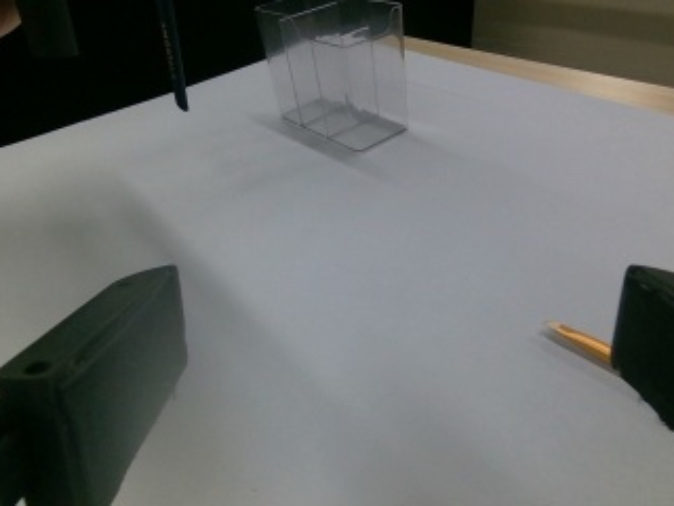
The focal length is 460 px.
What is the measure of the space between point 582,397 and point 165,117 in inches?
19.12

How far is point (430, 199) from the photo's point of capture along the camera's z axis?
12.20 inches

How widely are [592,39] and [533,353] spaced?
4.813 feet

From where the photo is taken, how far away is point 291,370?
0.720 ft

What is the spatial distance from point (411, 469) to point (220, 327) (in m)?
0.125

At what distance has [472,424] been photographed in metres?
0.183

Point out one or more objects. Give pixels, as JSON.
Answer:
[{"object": "clear holder", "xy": [342, 72]}]

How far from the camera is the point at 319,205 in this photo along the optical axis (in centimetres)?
32.5

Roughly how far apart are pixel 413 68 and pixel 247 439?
44.0 centimetres

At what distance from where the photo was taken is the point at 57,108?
831 millimetres

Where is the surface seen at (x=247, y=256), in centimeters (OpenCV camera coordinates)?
(-5.6, 0.2, 29.4)

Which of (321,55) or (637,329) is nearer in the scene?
(637,329)

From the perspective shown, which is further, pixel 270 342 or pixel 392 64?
pixel 392 64

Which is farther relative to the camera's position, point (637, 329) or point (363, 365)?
point (363, 365)

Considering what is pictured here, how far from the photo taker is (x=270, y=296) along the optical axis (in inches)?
10.30

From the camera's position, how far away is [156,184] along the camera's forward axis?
390mm

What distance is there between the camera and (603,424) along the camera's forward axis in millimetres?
173

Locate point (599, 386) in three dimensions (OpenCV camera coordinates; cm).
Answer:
(10.9, 5.6, 18.6)
